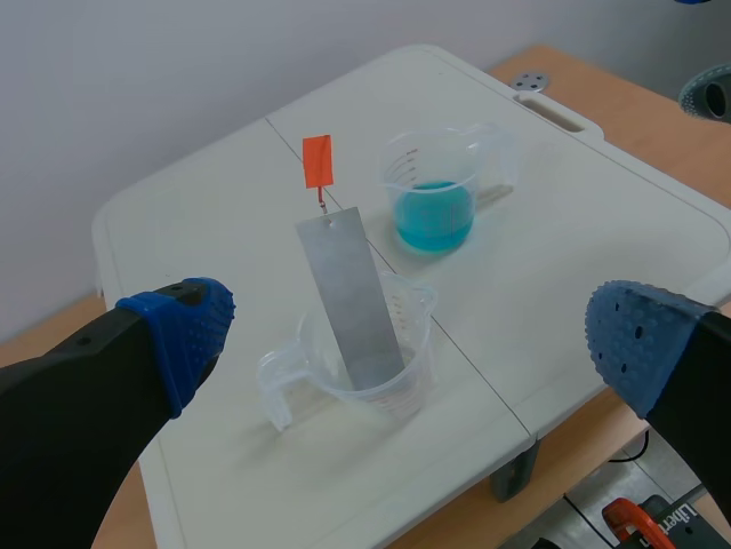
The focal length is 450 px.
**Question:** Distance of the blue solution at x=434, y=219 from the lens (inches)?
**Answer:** 16.5 in

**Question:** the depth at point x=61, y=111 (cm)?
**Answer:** 64.8 cm

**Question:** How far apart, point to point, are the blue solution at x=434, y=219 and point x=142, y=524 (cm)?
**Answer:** 53.2 cm

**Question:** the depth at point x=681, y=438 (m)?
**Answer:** 0.081 m

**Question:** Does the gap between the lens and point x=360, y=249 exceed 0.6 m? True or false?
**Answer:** false

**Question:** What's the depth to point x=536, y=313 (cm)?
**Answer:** 38.4 cm

